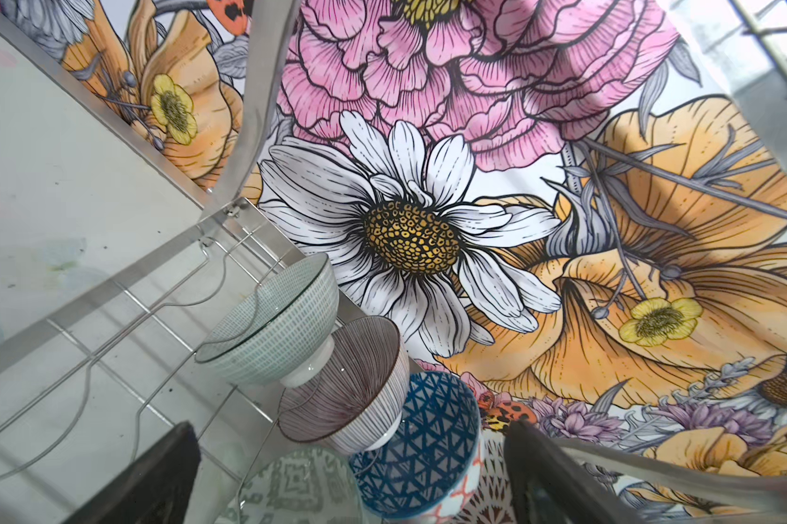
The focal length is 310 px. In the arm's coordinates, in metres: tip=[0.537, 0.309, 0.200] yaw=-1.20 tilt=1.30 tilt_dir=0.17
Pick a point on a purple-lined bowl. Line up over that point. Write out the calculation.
Purple-lined bowl: at (345, 385)
Going straight down, the gripper lands at: (175, 518)
Gap right in the image ≈ 0.098 m
Gap up in the image ≈ 0.090 m
Image right, in the arm's axes = (cos(yaw), sin(yaw)) = (cos(-1.20), sin(-1.20)) = (0.362, -0.932)
Image up, in the arm's axes = (-sin(yaw), cos(yaw)) = (0.932, 0.362)
Move = gap right × image right + gap up × image up = 0.098 × (0.362, -0.932) + 0.090 × (0.932, 0.362) = (0.119, -0.059) m
Target = tip + move = (0.537, 0.309) + (0.119, -0.059) = (0.656, 0.250) m
Distance to move = √(0.119² + (-0.059)²) = 0.133 m
Already lined up (within 0.02 m)? 0.133 ≥ 0.02, so no
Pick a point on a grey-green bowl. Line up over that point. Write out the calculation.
Grey-green bowl: at (270, 326)
Going straight down, the gripper lands at: (175, 518)
Gap right in the image ≈ -0.005 m, after correcting for the viewing angle (in raw pixels, the point is right of the landing spot)
Gap up in the image ≈ 0.071 m
Image right, in the arm's axes = (cos(yaw), sin(yaw)) = (cos(-1.20), sin(-1.20)) = (0.362, -0.932)
Image up, in the arm's axes = (-sin(yaw), cos(yaw)) = (0.932, 0.362)
Move = gap right × image right + gap up × image up = -0.005 × (0.362, -0.932) + 0.071 × (0.932, 0.362) = (0.064, 0.030) m
Target = tip + move = (0.537, 0.309) + (0.064, 0.030) = (0.601, 0.339) m
Distance to move = √(0.064² + 0.030²) = 0.071 m
Already lined up (within 0.02 m)? 0.071 ≥ 0.02, so no
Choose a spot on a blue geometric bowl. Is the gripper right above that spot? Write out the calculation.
Blue geometric bowl: at (422, 439)
Going straight down, the gripper lands at: (175, 518)
Gap right in the image ≈ 0.177 m
Gap up in the image ≈ 0.059 m
Image right, in the arm's axes = (cos(yaw), sin(yaw)) = (cos(-1.20), sin(-1.20)) = (0.362, -0.932)
Image up, in the arm's axes = (-sin(yaw), cos(yaw)) = (0.932, 0.362)
Move = gap right × image right + gap up × image up = 0.177 × (0.362, -0.932) + 0.059 × (0.932, 0.362) = (0.119, -0.144) m
Target = tip + move = (0.537, 0.309) + (0.119, -0.144) = (0.656, 0.165) m
Distance to move = √(0.119² + (-0.144)²) = 0.187 m
Lined up (within 0.02 m)? 0.187 ≥ 0.02, so no
